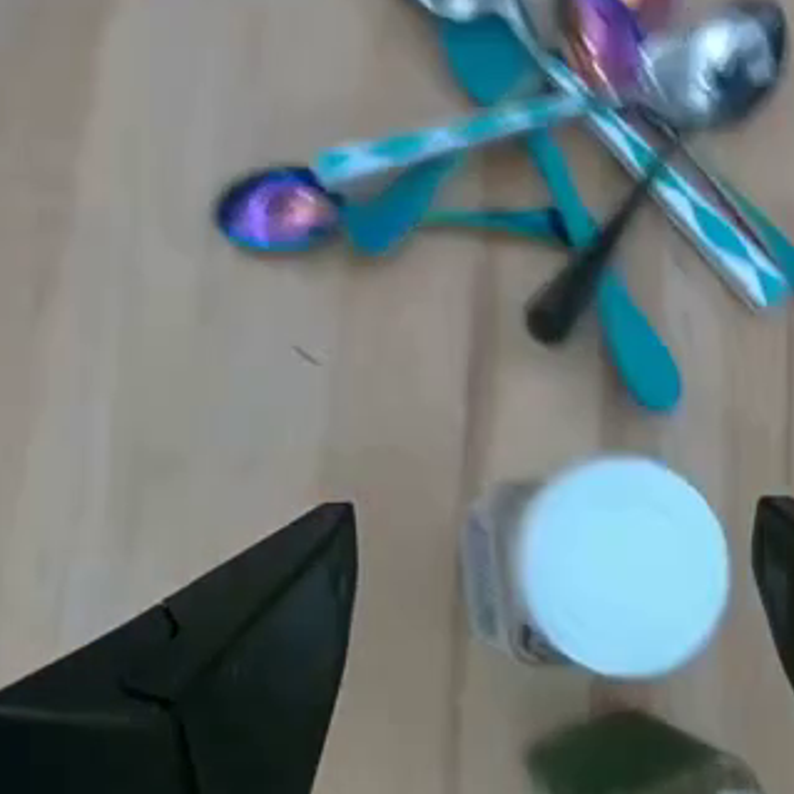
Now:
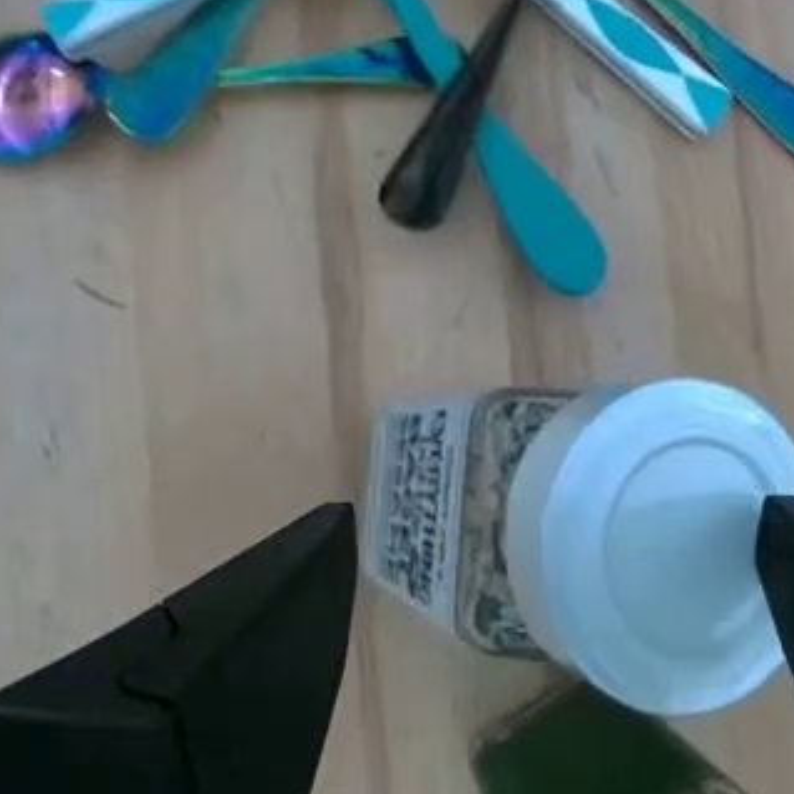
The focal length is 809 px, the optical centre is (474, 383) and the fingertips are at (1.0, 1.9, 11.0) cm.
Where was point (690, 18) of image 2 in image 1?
[765, 225]
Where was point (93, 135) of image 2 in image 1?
[325, 244]
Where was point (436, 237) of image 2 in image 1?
[559, 353]
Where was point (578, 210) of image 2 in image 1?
[665, 350]
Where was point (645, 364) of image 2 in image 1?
[700, 472]
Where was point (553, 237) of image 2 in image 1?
[645, 367]
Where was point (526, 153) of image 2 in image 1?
[632, 302]
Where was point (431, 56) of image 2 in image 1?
[573, 224]
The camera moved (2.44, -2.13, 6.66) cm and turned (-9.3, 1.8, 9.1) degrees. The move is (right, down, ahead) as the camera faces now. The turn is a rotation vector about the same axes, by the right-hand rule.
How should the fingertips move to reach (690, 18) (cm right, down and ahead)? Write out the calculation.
Match in image 1: (765, 225)
Lens distortion: small, but the shift is too small to rely on once the turn is undone
Depth by eye ≈ 22.7 cm
Right of the camera = (x - centre x) × depth / focal length = (690 - 474) × 22.7 / 809 = 6.1 cm
Down from the camera = (y - centre y) × depth / focal length = (18 - 383) × 22.7 / 809 = -10.2 cm
From the fingertips = (right, down, depth) - fingertips = (6.1, -10.2, 22.7) - (1.0, 1.9, 11.0) = (5.1, -12.1, 11.7) cm
Between the fingers? no
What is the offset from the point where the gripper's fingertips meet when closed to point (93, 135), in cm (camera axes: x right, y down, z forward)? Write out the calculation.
Match in image 1: (325, 244)
Lens distortion: small
With the camera's turn undone = (325, 244) rotated by (9.3, -1.8, -9.1) degrees = (260, 132)
Parallax in x = 260 - 93 = 167 px
Pixels from centre = 260 - 474 = -214 px
Depth = (focal length × move right - pixels from centre × move ahead) / parallax = (809 × 2.44 - (-214) × 6.66) / 167 = (1973.96 - (-1425.24)) / 167 = 3399.2 / 167 = 20.4 cm
Right of the camera = (x - centre x) × depth / focal length = (93 - 474) × 20.4 / 809 = -9.6 cm
Down from the camera = (y - centre y) × depth / focal length = (135 - 383) × 20.4 / 809 = -6.3 cm
From the fingertips = (right, down, depth) - fingertips = (-9.6, -6.3, 20.4) - (1.0, 1.9, 11.0) = (-10.6, -8.2, 9.4) cm
Between the fingers? no
